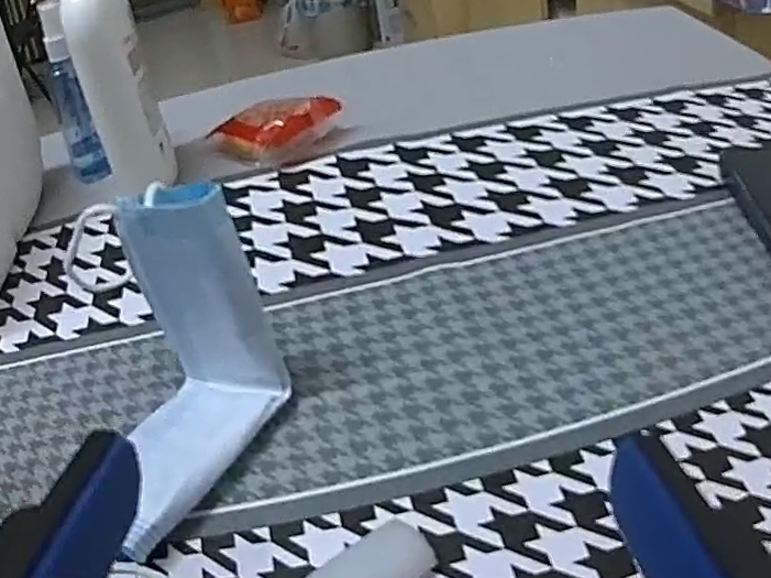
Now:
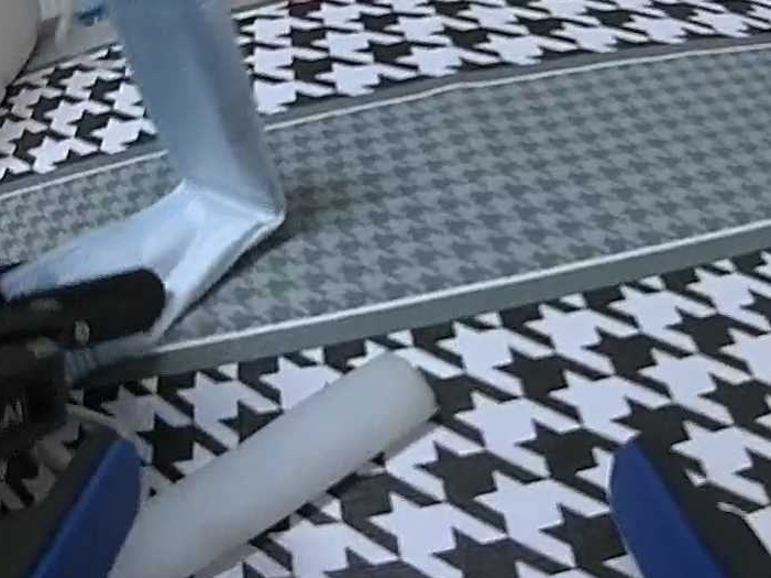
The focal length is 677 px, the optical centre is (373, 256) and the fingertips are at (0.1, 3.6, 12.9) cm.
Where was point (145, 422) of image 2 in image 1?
[195, 576]
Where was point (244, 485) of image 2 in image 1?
out of view
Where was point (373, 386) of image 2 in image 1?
[384, 545]
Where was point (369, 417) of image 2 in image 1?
[382, 569]
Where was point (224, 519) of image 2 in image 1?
out of view
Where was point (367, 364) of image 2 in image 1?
[379, 528]
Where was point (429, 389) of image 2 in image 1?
[428, 545]
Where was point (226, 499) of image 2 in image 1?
out of view
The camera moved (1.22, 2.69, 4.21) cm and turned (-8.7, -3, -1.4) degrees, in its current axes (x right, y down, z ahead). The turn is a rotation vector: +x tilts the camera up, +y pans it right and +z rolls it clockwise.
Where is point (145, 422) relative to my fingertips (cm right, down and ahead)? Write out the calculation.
Same point in image 1: (195, 576)
Lens distortion: too large to triangulate
Depth by eye ≈ 17.4 cm
Right of the camera ≈ -6.2 cm
Down from the camera ≈ 4.5 cm
Offset = (right, down, depth) - fingertips = (-6.2, 4.5, 17.4) - (0.1, 3.6, 12.9) = (-6.3, 0.9, 4.5) cm
Between the fingers? no
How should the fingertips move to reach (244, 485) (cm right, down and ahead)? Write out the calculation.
Same point in image 1: out of view, so can't triangulate
Depth by eye ≈ 14.6 cm
Right of the camera ≈ -2.9 cm
Down from the camera ≈ 5.2 cm
Offset = (right, down, depth) - fingertips = (-2.9, 5.2, 14.6) - (0.1, 3.6, 12.9) = (-3.0, 1.6, 1.7) cm
Between the fingers? no
